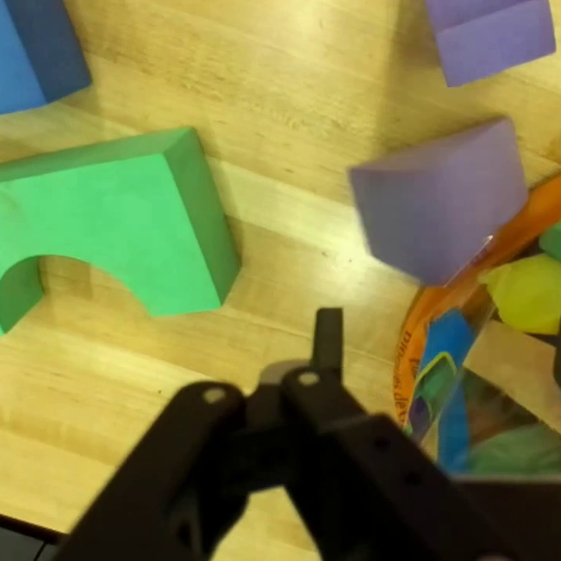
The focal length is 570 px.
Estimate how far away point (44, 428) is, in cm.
37.0
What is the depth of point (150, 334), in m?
0.321
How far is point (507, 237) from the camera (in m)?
0.248
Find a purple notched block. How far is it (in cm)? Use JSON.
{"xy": [442, 192], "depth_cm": 21.3}
